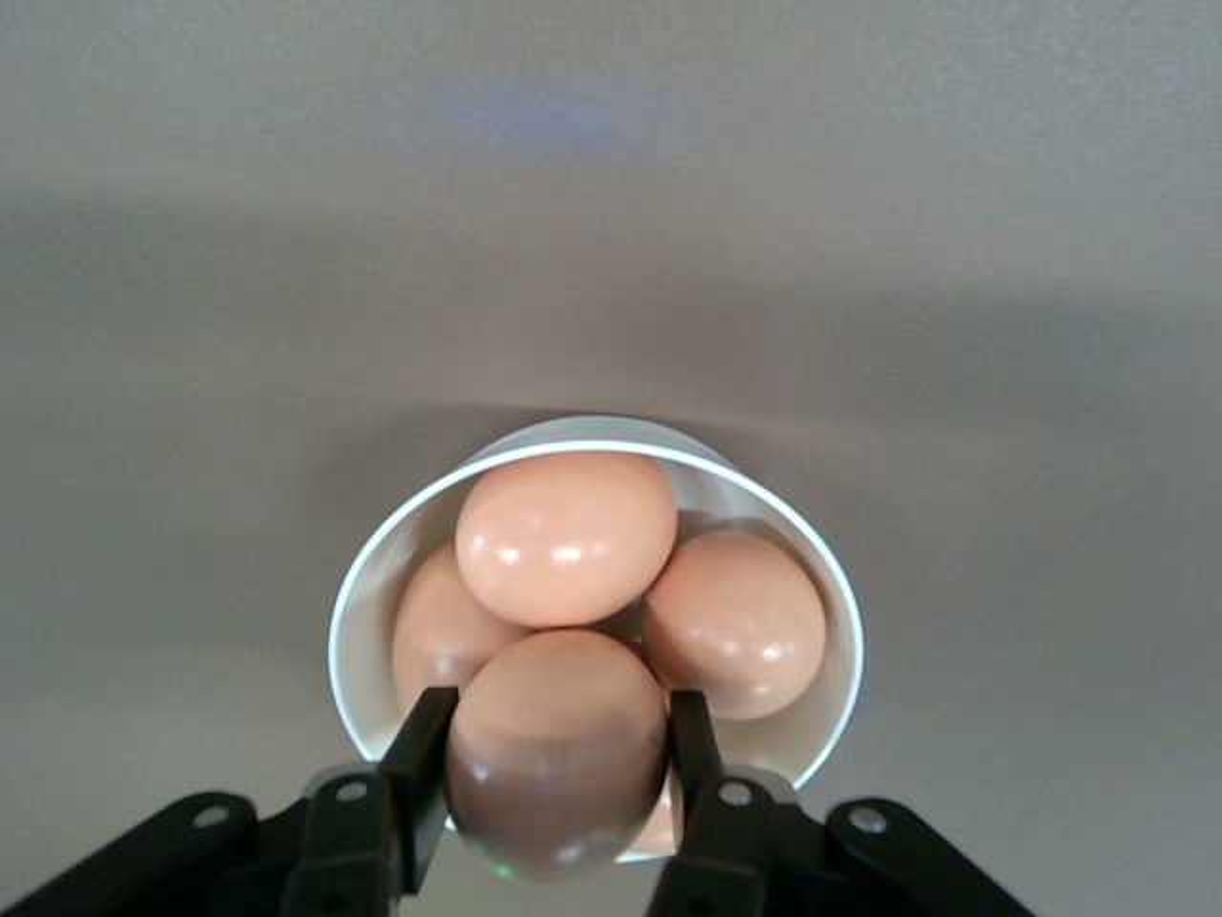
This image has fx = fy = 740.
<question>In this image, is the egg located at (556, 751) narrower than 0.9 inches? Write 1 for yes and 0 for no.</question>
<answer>0</answer>
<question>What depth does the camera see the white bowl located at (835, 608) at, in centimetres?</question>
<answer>Its depth is about 16.8 centimetres.</answer>
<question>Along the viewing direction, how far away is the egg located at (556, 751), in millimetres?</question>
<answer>Its depth is about 128 millimetres.</answer>
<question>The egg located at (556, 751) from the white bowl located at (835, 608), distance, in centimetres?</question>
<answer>The distance is about 7.4 centimetres.</answer>
